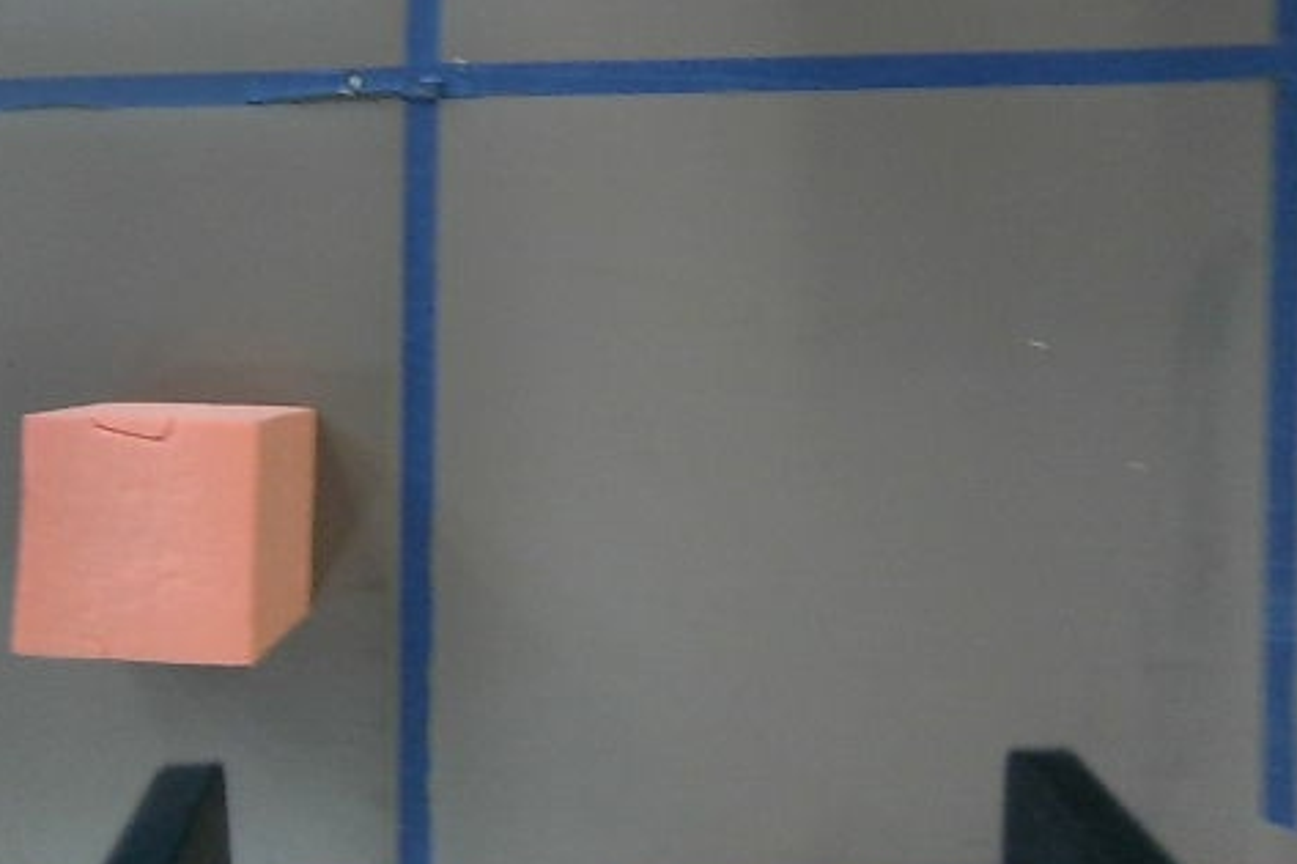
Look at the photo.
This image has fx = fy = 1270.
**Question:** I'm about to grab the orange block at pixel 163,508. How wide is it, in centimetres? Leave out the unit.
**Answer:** 7.8

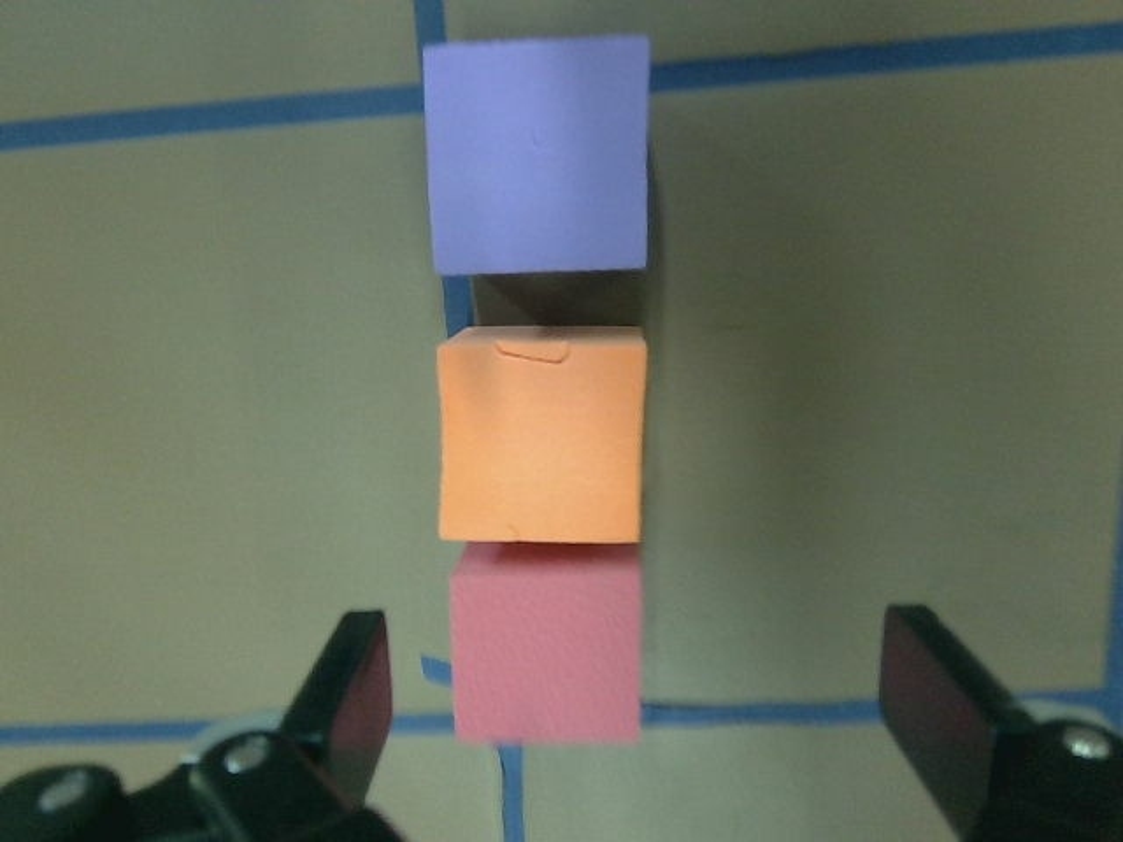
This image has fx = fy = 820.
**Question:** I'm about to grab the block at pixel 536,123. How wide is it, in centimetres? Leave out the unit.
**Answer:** 5.9

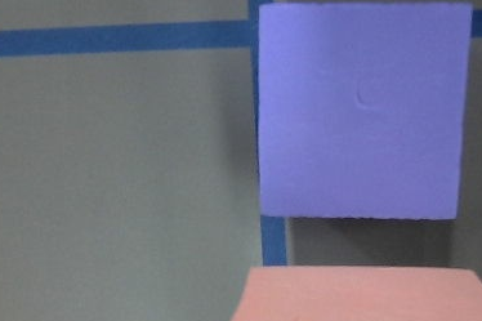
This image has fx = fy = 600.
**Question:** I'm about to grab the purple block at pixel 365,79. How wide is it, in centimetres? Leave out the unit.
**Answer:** 5.8

